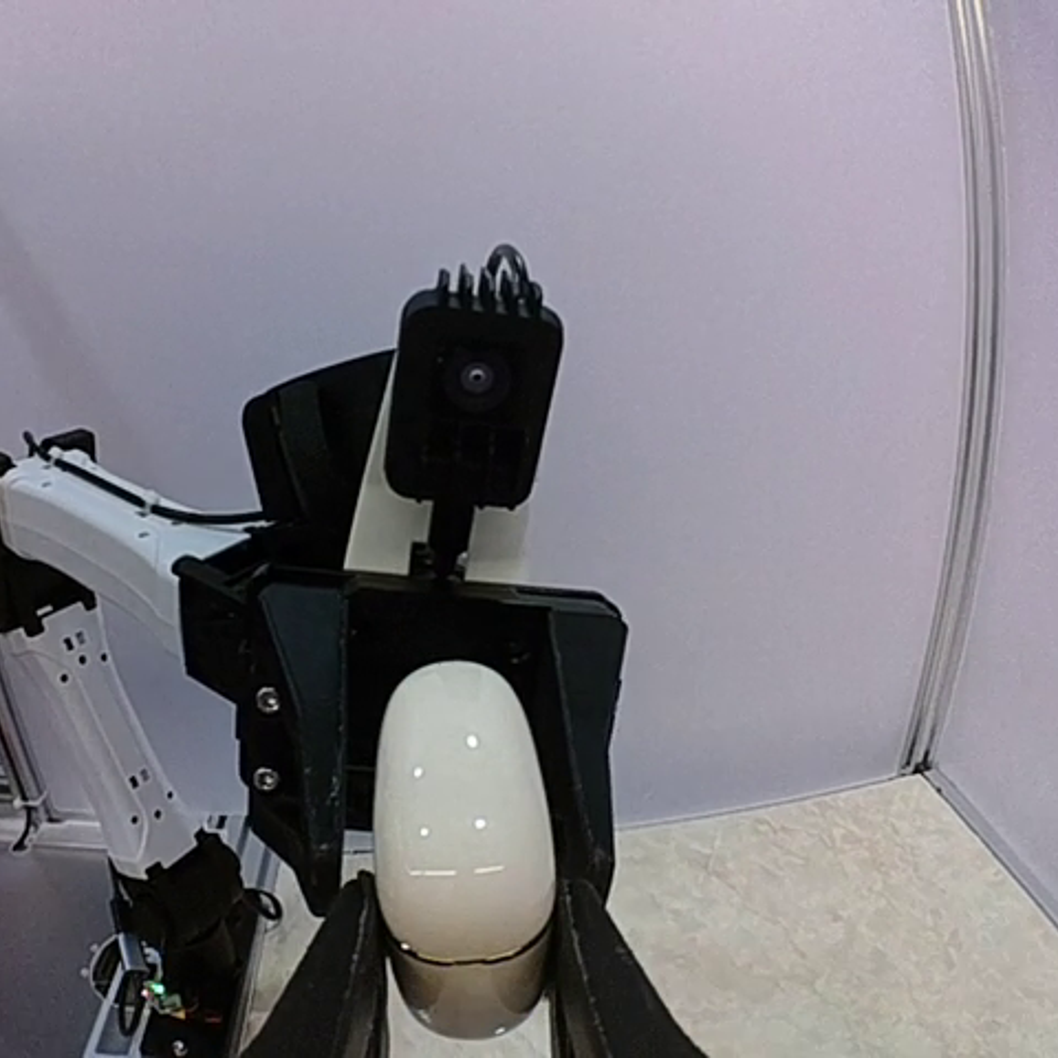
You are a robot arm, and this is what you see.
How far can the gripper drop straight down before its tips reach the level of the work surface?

43.1 cm.

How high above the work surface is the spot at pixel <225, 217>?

59.2 cm.

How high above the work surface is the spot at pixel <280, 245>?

56.2 cm.

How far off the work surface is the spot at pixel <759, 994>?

0.0 cm.

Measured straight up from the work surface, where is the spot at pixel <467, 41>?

73.0 cm.

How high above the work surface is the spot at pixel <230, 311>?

51.1 cm.

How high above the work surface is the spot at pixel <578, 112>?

66.4 cm.

